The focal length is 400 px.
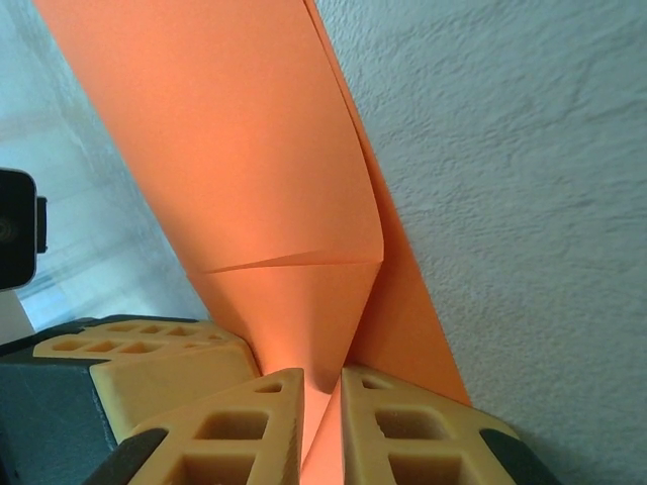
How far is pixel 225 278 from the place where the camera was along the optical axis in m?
0.11

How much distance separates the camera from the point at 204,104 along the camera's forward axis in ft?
0.27

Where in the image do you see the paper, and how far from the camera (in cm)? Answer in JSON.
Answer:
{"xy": [254, 152], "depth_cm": 7.8}

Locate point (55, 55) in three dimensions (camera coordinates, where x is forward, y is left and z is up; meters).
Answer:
(0.137, 0.092, 0.064)

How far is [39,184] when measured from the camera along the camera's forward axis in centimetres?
27.9

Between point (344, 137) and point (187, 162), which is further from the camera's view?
point (187, 162)

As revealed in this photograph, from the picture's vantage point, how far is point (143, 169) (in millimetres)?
125

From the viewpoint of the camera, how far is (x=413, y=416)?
0.07 m

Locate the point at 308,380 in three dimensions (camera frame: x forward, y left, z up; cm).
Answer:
(10.2, 0.3, -3.6)

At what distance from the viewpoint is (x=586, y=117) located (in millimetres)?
39

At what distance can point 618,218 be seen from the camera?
4.1 centimetres

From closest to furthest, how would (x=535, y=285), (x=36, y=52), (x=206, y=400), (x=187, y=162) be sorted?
(x=535, y=285) → (x=206, y=400) → (x=187, y=162) → (x=36, y=52)

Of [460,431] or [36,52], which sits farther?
[36,52]

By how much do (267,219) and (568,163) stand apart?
0.06 meters

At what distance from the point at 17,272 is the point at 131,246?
4.4 centimetres

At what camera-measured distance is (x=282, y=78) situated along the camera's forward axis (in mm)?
65

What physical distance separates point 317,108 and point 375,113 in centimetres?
1.1
